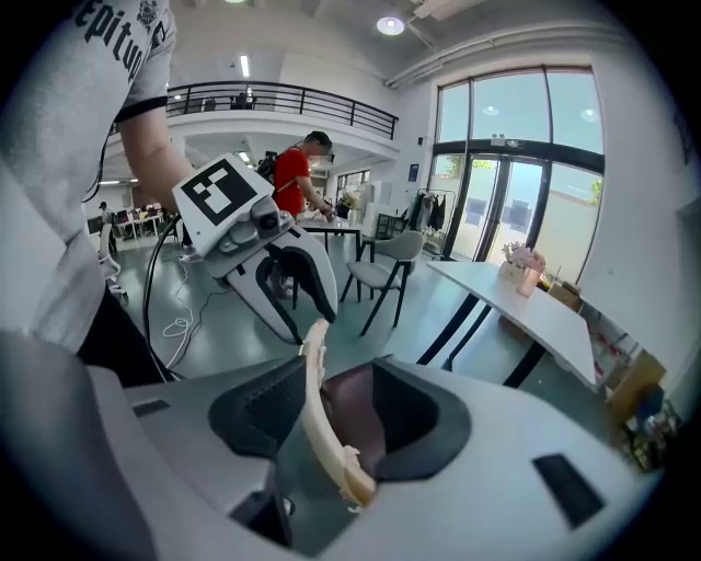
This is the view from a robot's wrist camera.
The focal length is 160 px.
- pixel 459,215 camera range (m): 3.00
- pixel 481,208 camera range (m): 2.57
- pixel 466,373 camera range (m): 0.98
